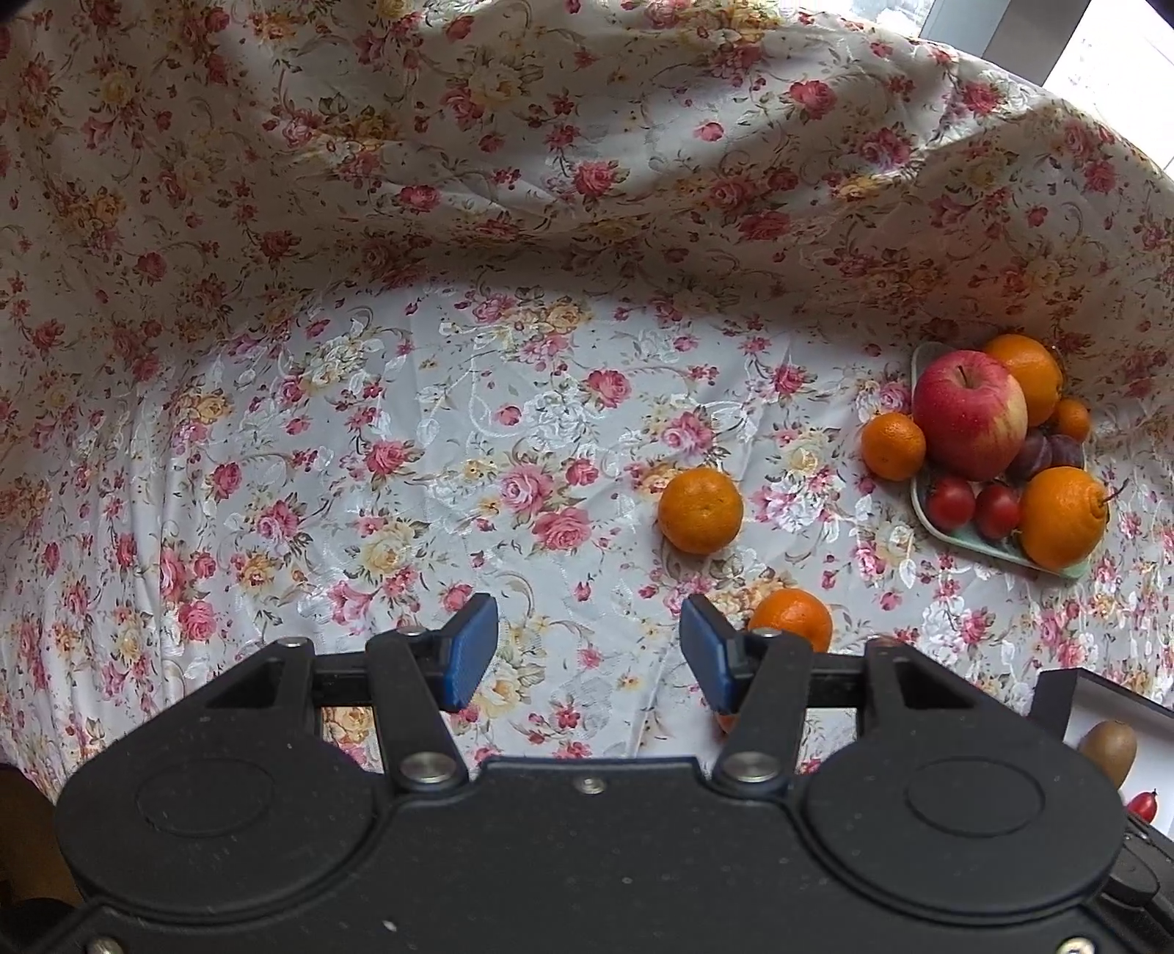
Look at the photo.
Going to the orange located at (698, 514) after the red apple located at (968, 402), would the gripper head right or left? Answer in JSON.
Answer: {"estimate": "left"}
To slide the red apple located at (968, 402) until it touches the orange located at (698, 514), which way, left or right, must the red apple located at (968, 402) be pushed as seen in the image? Answer in JSON.
Answer: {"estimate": "left"}
If the floral cloth located at (376, 310) were pushed a little toward the right edge of the frame, would it get farther from the centre? Answer in JSON.
Answer: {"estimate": "no"}
